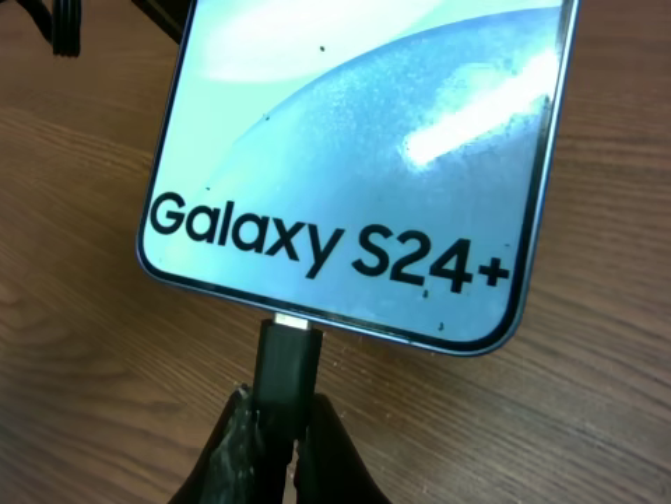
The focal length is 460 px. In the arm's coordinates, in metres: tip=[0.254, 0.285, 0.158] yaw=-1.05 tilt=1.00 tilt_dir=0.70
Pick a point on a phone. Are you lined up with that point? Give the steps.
Phone: at (352, 161)
Going straight down, the gripper lands at: (294, 416)
Offset right in the image ≈ 0.020 m
Offset up in the image ≈ 0.036 m
Image right, in the arm's axes = (cos(yaw), sin(yaw)) = (cos(-1.05), sin(-1.05)) = (0.498, -0.867)
Image up, in the arm's axes = (-sin(yaw), cos(yaw)) = (0.867, 0.498)
Move = offset right * image right + offset up * image up = 0.020 * (0.498, -0.867) + 0.036 * (0.867, 0.498) = (0.041, 0.001) m
Goal = tip + move = (0.254, 0.285) + (0.041, 0.001) = (0.295, 0.286) m
Length of the move = sqrt(0.041^2 + 0.001^2) = 0.041 m
Lined up (within 0.02 m)? 0.041 >= 0.02, so no
